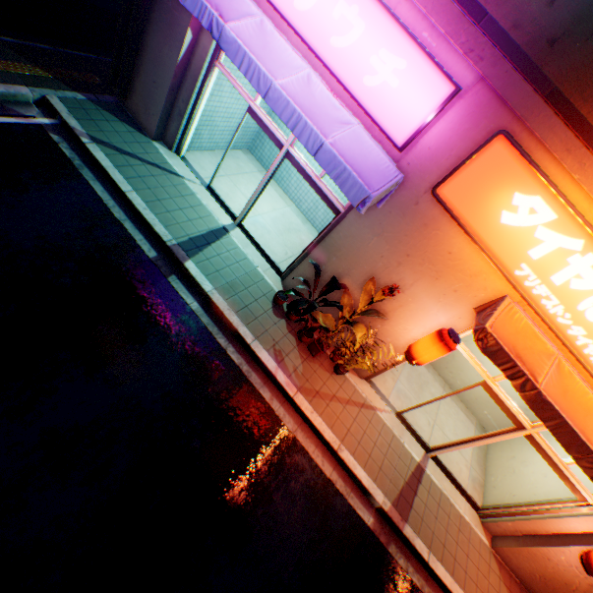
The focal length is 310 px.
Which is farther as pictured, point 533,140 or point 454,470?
point 454,470

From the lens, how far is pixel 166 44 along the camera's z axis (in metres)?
6.74

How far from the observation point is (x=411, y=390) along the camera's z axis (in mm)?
8736

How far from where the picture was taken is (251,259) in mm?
7817

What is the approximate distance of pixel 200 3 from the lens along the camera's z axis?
17.7 feet

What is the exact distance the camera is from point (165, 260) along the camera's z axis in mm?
6578

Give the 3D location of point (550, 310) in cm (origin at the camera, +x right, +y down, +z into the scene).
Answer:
(403, 23, 499)

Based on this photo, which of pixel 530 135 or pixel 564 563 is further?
pixel 564 563

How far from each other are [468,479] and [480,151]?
7928 mm

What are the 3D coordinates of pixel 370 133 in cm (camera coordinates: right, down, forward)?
(135, -298, 581)

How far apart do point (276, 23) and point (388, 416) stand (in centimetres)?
863

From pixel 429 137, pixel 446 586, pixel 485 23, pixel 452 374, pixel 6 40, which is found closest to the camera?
pixel 485 23

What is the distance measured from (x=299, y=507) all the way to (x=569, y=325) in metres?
5.37

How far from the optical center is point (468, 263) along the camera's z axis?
5.52 m

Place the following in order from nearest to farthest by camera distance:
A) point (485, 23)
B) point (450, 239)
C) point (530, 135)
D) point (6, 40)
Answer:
1. point (485, 23)
2. point (530, 135)
3. point (450, 239)
4. point (6, 40)

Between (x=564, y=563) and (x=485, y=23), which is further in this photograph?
(x=564, y=563)

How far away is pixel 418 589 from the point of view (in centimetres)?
590

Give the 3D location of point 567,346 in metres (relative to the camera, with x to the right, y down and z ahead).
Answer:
(4.36, 0.81, 5.02)

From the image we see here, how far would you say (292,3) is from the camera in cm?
527

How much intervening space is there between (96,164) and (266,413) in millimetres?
6320

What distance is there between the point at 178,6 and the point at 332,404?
8651mm

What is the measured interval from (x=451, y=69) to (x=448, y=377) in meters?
8.21

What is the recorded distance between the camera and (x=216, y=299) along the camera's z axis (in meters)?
6.55
